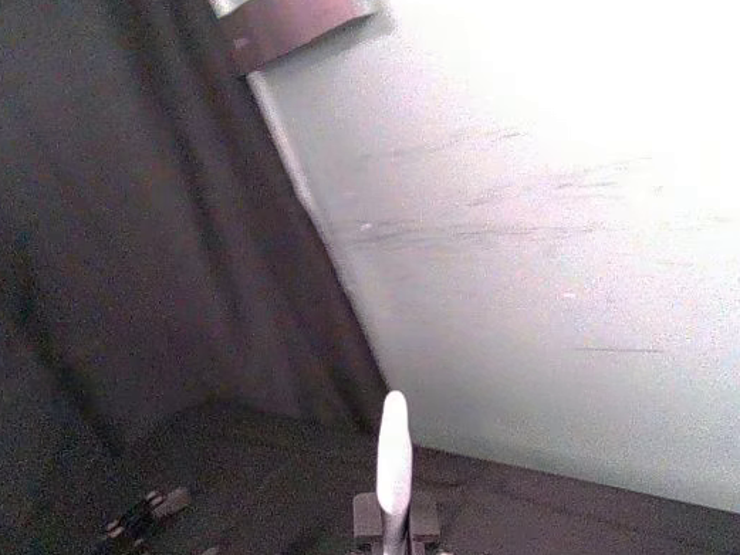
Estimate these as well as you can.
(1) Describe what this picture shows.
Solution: A slim, pale object with a rounded tip sticks up at the bottom of the view, in front of a scuffed white surface and dark, cloth-like material.
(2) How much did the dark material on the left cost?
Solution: The photo can't tell me that.
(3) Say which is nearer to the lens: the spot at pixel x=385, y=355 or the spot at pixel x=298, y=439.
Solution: The spot at pixel x=298, y=439.
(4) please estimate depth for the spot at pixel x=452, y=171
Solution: ~80.3 centimeters.
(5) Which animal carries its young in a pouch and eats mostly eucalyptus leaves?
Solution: The koala
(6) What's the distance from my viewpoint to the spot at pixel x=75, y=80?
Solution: ~80.9 centimeters.
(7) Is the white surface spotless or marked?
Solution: Marked with dark scuffs
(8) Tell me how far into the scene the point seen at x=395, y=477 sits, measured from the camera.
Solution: ~14.5 centimeters.
